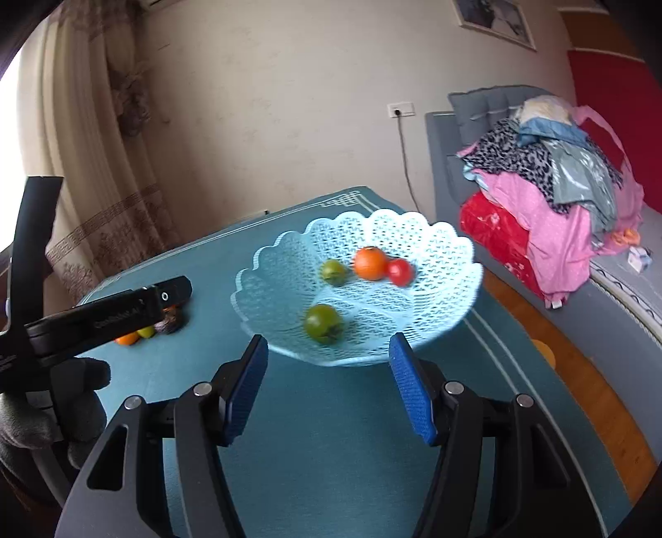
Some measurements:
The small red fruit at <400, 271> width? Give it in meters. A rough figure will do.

0.03 m

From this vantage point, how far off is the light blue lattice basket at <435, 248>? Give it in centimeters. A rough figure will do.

25 cm

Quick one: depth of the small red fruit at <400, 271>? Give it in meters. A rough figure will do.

0.25 m

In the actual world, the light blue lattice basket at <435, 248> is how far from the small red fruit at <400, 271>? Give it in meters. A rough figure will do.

0.05 m

